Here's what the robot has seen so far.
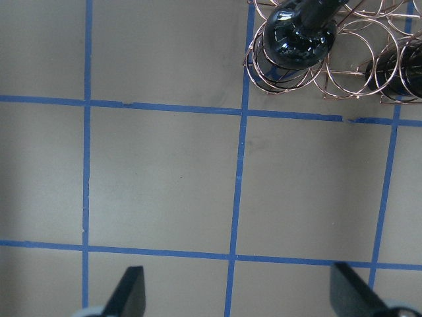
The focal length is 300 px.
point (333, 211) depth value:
19.5 in
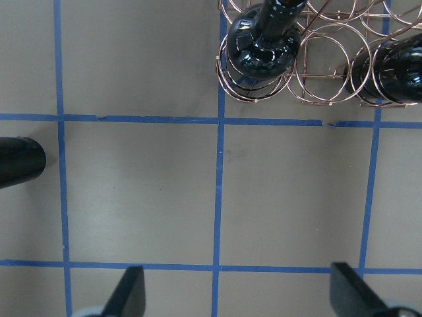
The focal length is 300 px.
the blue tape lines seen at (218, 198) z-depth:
18.9 in
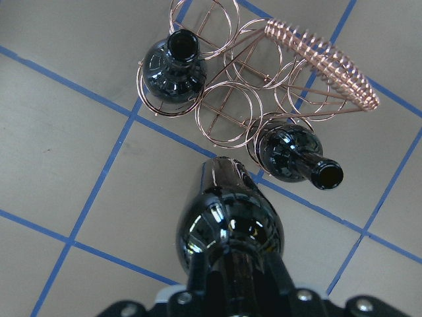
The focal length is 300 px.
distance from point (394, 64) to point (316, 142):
11.4 in
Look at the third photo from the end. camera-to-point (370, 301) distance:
4.4 in
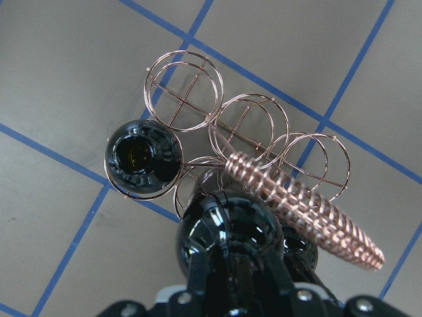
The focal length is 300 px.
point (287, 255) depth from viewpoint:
10.0 in
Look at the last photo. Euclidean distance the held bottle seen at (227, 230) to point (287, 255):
4.3 in
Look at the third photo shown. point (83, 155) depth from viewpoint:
19.2 in
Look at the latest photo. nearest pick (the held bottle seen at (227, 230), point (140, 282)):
the held bottle seen at (227, 230)
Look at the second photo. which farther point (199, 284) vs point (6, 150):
point (199, 284)
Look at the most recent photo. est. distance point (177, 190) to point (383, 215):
13.0 in
